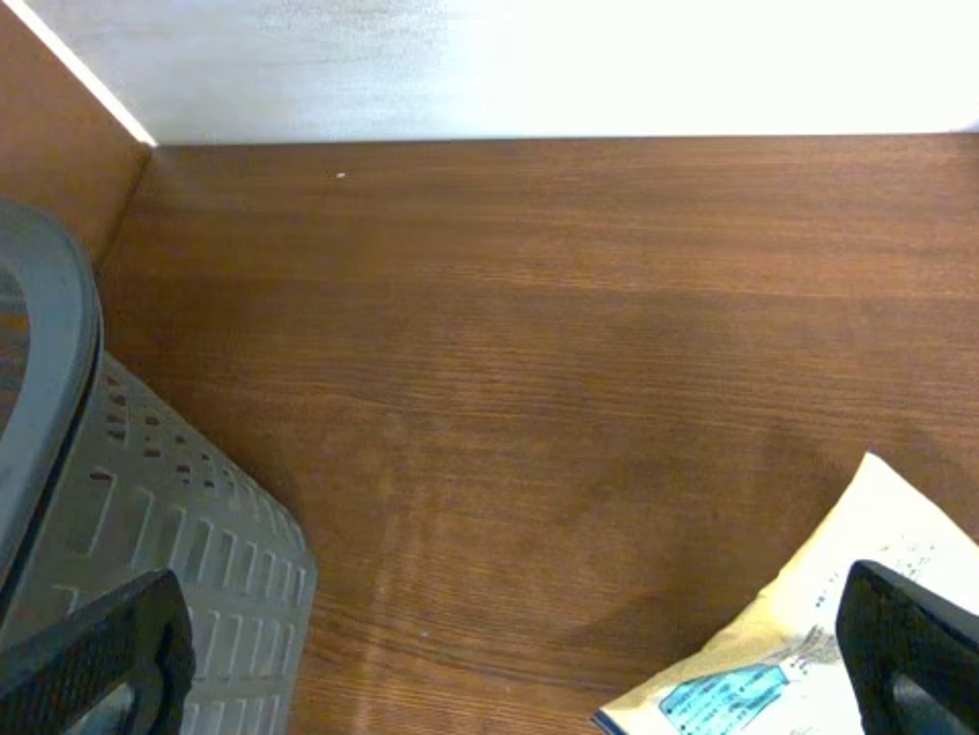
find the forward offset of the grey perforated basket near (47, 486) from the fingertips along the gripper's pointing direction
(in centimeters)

7.2 cm

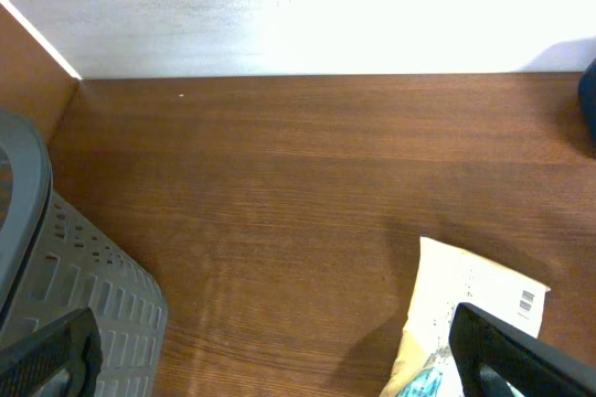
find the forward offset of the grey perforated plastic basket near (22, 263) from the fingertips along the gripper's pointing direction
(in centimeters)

7.5 cm

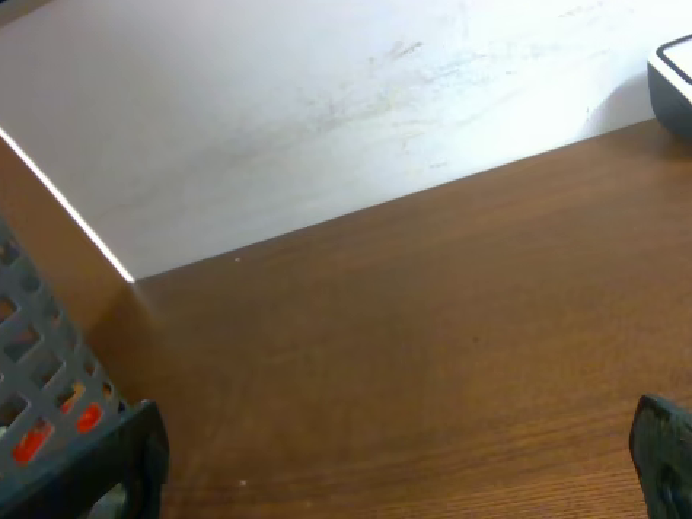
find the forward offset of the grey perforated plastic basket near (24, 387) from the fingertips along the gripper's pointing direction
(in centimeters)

13.0 cm

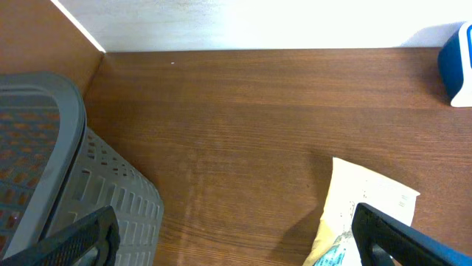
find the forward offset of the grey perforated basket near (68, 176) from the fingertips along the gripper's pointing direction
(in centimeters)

7.3 cm

